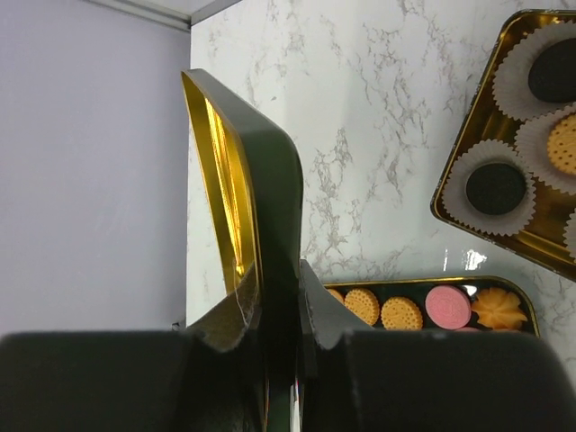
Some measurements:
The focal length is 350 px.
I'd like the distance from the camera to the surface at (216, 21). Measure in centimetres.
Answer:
Its depth is about 66.1 centimetres.
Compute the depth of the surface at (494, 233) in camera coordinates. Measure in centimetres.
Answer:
Estimated at 29.9 centimetres.
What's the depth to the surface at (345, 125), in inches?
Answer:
17.7 inches.
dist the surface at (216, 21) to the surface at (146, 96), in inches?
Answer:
Close to 9.1 inches.
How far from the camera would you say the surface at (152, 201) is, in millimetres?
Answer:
About 815 millimetres.
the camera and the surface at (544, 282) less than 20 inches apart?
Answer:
Yes.
